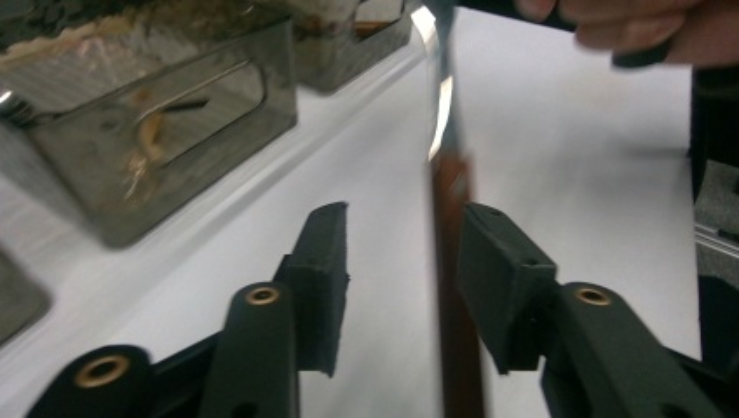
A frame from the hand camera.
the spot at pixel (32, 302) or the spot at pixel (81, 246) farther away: spot at pixel (81, 246)
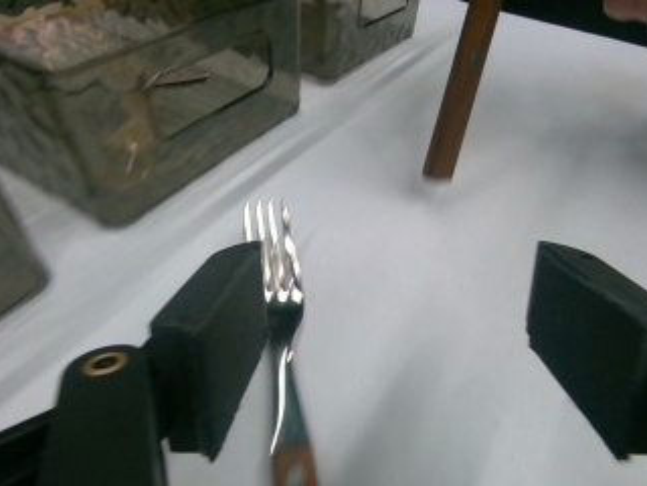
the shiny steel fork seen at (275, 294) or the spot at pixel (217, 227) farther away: spot at pixel (217, 227)
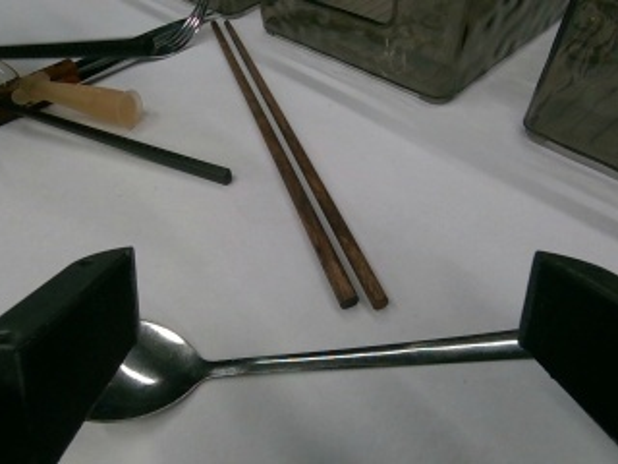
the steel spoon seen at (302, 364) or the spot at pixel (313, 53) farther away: spot at pixel (313, 53)
